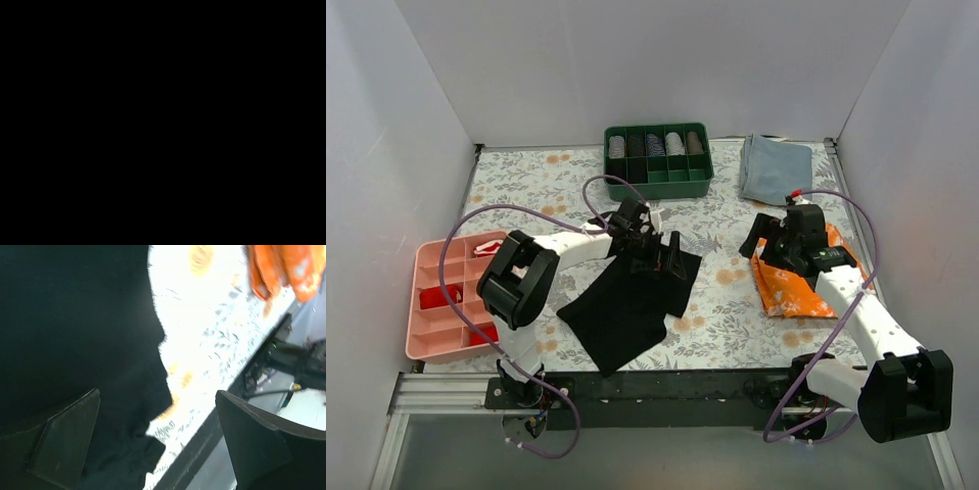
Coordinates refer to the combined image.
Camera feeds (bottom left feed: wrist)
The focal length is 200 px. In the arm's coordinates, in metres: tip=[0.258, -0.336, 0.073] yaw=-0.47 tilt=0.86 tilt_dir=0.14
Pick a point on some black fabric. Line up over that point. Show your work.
Black fabric: at (77, 321)
Where the gripper would land: (124, 375)
Gap right in the picture: about -0.035 m
Gap up in the picture: about 0.052 m
Picture right, in the arm's axes = (cos(yaw), sin(yaw)) = (cos(-0.47), sin(-0.47)) = (0.892, -0.453)
Picture up, in the arm's axes = (-sin(yaw), cos(yaw)) = (0.453, 0.892)
Move = gap right * picture right + gap up * picture up = -0.035 * (0.892, -0.453) + 0.052 * (0.453, 0.892) = (-0.008, 0.062) m
Goal = tip + move = (0.258, -0.336) + (-0.008, 0.062) = (0.250, -0.274) m
Length of the move = sqrt((-0.008)^2 + 0.062^2) = 0.063 m
Lined up already (within 0.02 m)? 0.063 >= 0.02, so no
